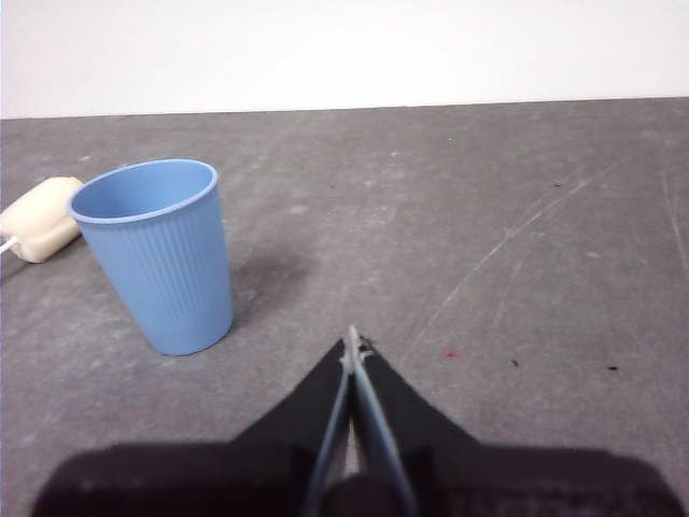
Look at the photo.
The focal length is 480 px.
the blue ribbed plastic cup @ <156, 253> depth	26.9 cm
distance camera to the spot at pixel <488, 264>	36.6 cm
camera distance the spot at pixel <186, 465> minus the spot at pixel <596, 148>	-46.9 cm
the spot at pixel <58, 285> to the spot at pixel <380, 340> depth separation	8.9 cm
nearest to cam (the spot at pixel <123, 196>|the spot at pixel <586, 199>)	The spot at pixel <123, 196>
